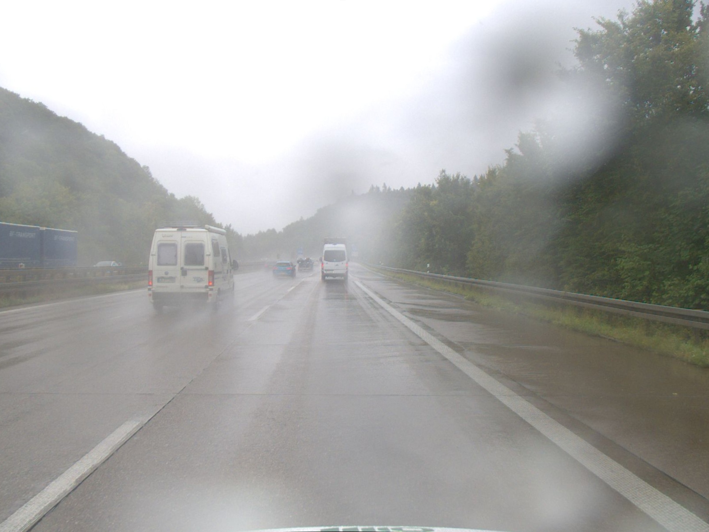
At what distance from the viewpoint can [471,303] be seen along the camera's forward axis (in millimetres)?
28491

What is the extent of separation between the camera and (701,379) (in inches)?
438

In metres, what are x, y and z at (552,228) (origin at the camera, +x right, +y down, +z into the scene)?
(8.90, -1.61, 32.36)

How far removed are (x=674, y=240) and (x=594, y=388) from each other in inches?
513

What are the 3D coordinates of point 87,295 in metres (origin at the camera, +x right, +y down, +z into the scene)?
(-11.68, 1.25, 31.03)

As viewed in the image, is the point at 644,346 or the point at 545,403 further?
the point at 644,346

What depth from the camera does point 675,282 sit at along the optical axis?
2005cm

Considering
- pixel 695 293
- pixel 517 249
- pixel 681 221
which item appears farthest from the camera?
pixel 517 249

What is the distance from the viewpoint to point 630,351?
13759 millimetres

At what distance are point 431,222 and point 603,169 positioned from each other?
46.3 meters

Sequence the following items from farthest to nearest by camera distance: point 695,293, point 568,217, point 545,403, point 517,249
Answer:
1. point 517,249
2. point 568,217
3. point 695,293
4. point 545,403

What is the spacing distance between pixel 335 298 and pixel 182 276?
32.4 m

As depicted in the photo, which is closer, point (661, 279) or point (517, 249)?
point (661, 279)

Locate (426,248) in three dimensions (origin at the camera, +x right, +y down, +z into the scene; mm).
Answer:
(7379, -1693, 73639)

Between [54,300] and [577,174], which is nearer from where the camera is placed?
[54,300]

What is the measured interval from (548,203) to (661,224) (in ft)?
34.6

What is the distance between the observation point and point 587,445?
6309 millimetres

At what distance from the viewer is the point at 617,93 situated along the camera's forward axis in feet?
73.5

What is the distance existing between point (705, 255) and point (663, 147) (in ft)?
10.8

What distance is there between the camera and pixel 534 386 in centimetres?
922

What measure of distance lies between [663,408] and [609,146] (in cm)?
1736

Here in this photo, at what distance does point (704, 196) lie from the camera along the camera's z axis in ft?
64.9

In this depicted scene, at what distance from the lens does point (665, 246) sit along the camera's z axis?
2246 cm
